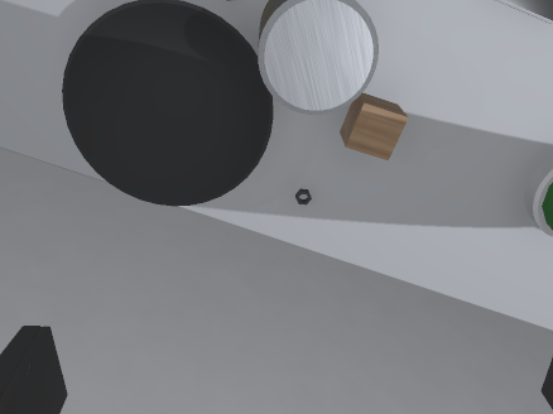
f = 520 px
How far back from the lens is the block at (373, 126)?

Looks like 41.3 cm.

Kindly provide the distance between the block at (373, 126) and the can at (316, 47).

The distance is about 11.6 cm.

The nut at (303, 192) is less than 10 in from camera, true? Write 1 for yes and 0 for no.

0

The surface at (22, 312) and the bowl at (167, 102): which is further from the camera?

The surface at (22, 312), by depth.

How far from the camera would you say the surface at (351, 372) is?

Approximately 81.2 cm.

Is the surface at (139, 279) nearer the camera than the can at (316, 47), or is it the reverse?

It's the can at (316, 47).

